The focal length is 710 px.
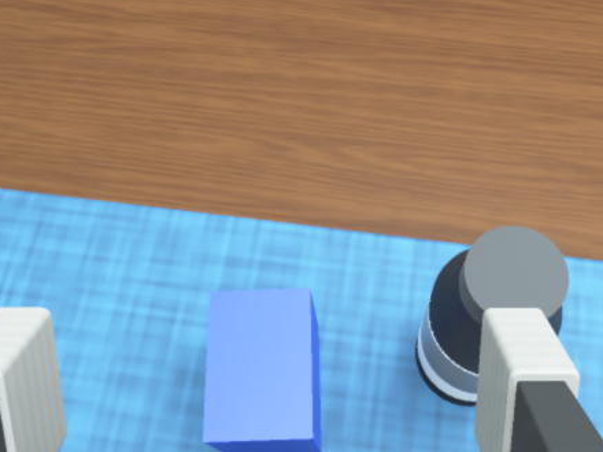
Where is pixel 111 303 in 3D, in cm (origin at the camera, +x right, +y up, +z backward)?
(-8.6, -3.5, -32.7)

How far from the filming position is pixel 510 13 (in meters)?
1.317

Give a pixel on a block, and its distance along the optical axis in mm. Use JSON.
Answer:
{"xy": [262, 373], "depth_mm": 251}

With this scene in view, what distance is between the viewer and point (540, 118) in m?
1.227

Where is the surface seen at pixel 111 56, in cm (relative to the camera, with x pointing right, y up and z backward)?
(-35.9, 32.1, -134.5)

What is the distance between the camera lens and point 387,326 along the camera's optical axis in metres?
0.313

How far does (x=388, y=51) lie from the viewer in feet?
4.279

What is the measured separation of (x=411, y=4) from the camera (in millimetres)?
1341

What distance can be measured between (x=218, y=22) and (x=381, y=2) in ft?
1.043

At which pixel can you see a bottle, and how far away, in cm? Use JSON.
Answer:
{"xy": [481, 285], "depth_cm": 20.4}

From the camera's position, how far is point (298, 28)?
4.395 feet

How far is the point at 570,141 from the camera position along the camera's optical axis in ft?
3.955

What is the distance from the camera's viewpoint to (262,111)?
1.274 m
